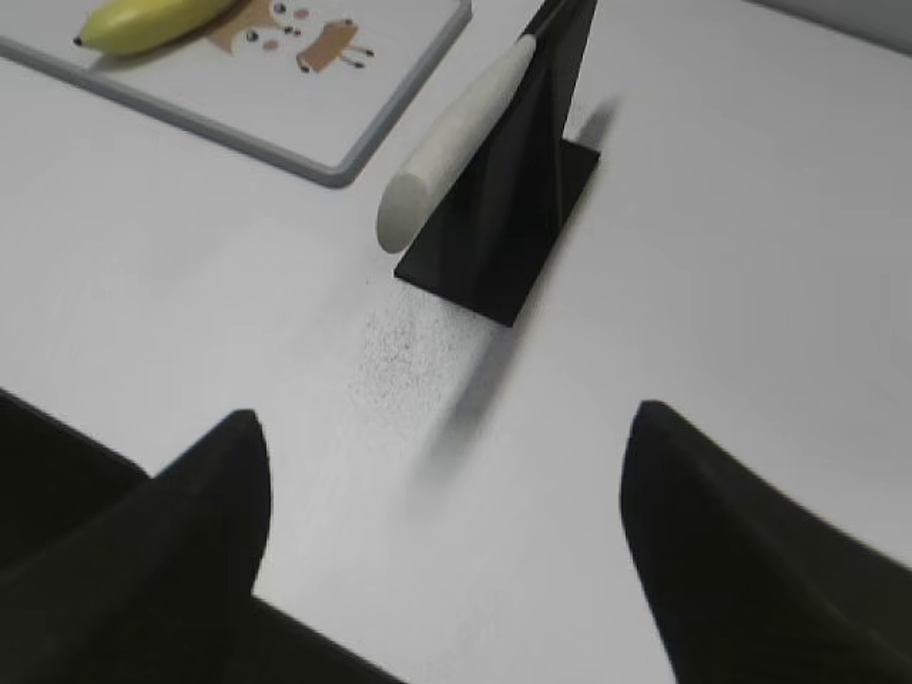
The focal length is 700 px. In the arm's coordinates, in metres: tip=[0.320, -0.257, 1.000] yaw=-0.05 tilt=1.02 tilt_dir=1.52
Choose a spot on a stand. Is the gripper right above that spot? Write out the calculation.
Stand: at (492, 214)
Where the gripper would land: (439, 664)
Error right in the image ≈ 0.028 m
Error up in the image ≈ 0.203 m
Image right, in the arm's axes = (cos(yaw), sin(yaw)) = (cos(-0.05), sin(-0.05)) = (0.999, -0.050)
Image up, in the arm's axes = (-sin(yaw), cos(yaw)) = (0.050, 0.999)
Move = error right · image right + error up · image up = 0.028 · (0.999, -0.050) + 0.203 · (0.050, 0.999) = (0.038, 0.201) m
Goal = tip + move = (0.320, -0.257) + (0.038, 0.201) = (0.358, -0.056) m
Distance to move = √(0.038² + 0.201²) = 0.205 m
Lined up (within 0.02 m)? 0.205 ≥ 0.02, so no
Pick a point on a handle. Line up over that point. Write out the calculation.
Handle: at (448, 143)
Where the gripper would land: (439, 664)
Error right in the image ≈ 0.002 m
Error up in the image ≈ 0.159 m
Image right, in the arm's axes = (cos(yaw), sin(yaw)) = (cos(-0.05), sin(-0.05)) = (0.999, -0.050)
Image up, in the arm's axes = (-sin(yaw), cos(yaw)) = (0.050, 0.999)
Move = error right · image right + error up · image up = 0.002 · (0.999, -0.050) + 0.159 · (0.050, 0.999) = (0.010, 0.159) m
Goal = tip + move = (0.320, -0.257) + (0.010, 0.159) = (0.330, -0.098) m
Distance to move = √(0.010² + 0.159²) = 0.159 m
Lined up already (within 0.02 m)? 0.159 ≥ 0.02, so no
